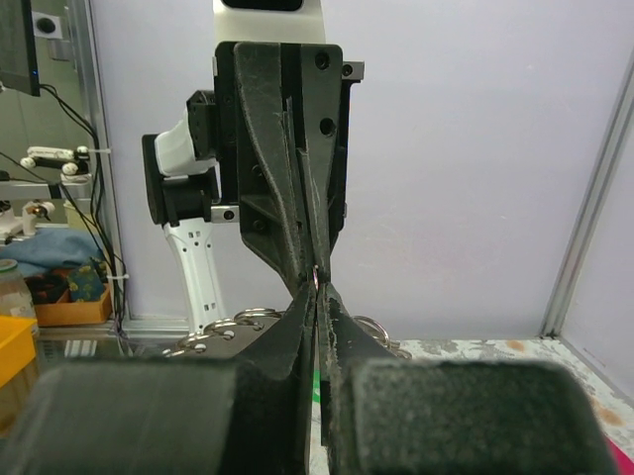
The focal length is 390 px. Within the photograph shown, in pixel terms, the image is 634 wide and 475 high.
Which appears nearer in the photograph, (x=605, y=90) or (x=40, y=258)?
(x=605, y=90)

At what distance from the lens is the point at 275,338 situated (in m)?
0.091

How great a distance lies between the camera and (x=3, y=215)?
1178mm

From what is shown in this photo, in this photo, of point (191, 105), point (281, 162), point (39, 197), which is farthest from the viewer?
point (39, 197)

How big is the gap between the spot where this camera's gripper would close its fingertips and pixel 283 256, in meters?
0.034

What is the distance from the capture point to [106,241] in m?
0.774

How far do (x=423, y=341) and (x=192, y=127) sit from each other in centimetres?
70.7

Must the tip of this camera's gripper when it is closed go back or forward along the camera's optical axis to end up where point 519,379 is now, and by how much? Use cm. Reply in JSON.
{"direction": "back", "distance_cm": 11.6}

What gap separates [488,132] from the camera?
0.782 m

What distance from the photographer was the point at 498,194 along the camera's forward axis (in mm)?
834

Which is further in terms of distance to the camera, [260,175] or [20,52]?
[20,52]

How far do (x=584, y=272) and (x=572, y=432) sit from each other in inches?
40.58

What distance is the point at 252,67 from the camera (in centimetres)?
18.0

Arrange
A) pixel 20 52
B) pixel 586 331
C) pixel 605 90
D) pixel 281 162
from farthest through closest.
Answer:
pixel 586 331 > pixel 605 90 > pixel 20 52 > pixel 281 162

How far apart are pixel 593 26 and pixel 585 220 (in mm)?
389

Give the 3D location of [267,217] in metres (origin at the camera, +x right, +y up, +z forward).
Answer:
(-0.026, 0.012, 0.196)

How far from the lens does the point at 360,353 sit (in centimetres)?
8.1

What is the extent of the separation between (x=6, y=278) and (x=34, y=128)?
1770mm

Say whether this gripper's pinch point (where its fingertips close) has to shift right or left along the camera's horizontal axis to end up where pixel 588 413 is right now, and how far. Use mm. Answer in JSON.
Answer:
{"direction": "right", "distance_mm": 23}

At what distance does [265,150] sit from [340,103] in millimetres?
59

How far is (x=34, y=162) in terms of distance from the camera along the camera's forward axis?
1660mm

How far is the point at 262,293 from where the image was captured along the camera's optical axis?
88.0 cm

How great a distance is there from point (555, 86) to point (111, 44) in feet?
2.731

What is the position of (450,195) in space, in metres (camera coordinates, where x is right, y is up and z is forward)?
(0.277, 0.099, 0.827)

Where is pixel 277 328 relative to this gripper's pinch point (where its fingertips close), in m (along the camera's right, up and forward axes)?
(-0.010, -0.003, -0.052)

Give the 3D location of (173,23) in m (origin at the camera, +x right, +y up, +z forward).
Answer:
(-0.253, 0.378, 0.662)

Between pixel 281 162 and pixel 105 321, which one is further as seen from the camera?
pixel 105 321
